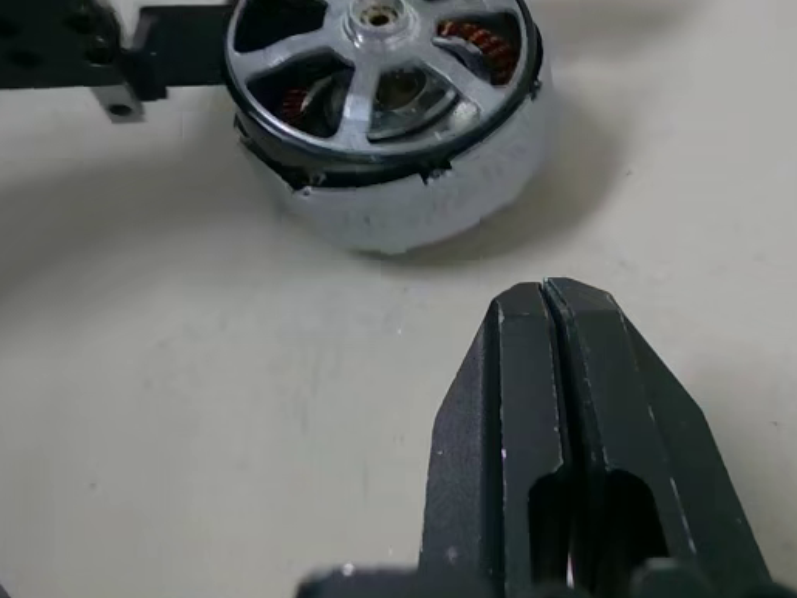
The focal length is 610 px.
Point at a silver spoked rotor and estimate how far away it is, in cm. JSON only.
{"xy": [381, 48], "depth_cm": 15.6}
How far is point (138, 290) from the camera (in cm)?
17.8
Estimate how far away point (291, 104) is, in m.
0.157
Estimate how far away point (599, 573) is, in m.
0.063
